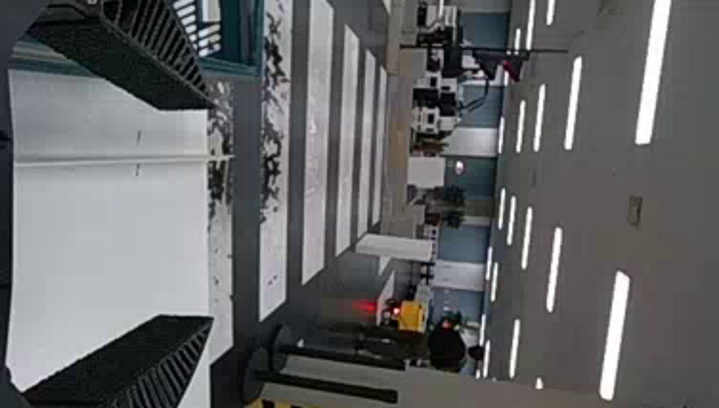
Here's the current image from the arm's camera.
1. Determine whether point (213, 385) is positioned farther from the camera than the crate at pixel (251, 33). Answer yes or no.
yes
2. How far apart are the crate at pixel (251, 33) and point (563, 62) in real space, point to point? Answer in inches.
roughly 291.2 in
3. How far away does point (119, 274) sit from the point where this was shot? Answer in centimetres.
roughly 46.3 cm
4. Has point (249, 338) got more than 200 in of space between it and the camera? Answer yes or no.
no
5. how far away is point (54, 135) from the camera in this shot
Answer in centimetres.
roughly 38.3 cm
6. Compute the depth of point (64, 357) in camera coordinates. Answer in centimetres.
roughly 39.8 cm
